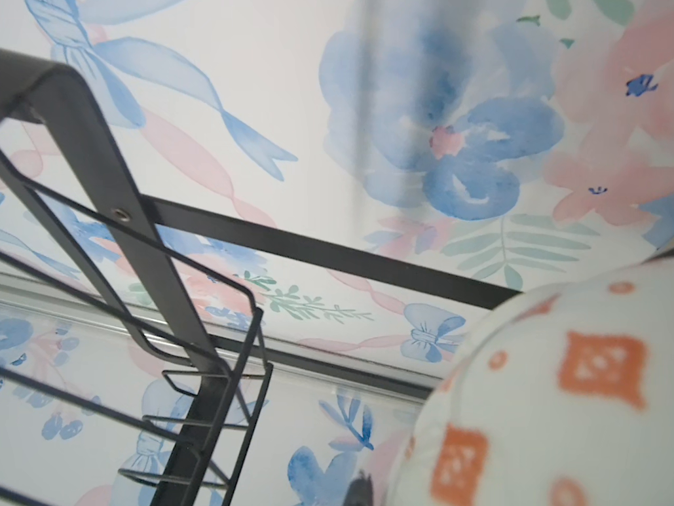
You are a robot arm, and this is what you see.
Is it the case that the surface at [411, 186] is closer to the camera than the surface at [401, 10]?

no

Can you tell how far the surface at [573, 13] is from the camera in cm?

around 17.6 cm

Not the pixel distance, the real one: how far is the surface at [163, 91] from the surface at [573, 13] in cm?

around 23.7 cm

Distance of the surface at [579, 271] from camera < 20 cm?

no

If you stretched a string from the surface at [659, 191] straight to the surface at [579, 271], how long would it be in cm?

around 8.9 cm

